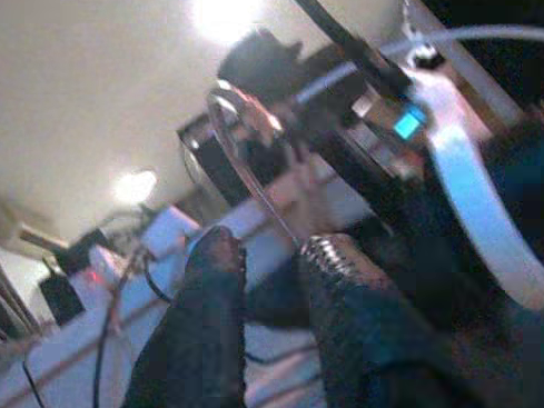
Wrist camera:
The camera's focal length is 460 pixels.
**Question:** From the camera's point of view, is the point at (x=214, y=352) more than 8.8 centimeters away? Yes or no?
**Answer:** no

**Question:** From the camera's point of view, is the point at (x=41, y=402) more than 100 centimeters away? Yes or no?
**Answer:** no

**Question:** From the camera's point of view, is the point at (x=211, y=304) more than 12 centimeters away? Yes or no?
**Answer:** no

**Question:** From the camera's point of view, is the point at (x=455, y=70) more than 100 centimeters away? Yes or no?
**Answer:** no

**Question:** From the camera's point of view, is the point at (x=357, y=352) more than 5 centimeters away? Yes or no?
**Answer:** yes

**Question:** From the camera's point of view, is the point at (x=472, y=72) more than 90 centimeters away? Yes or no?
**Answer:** no

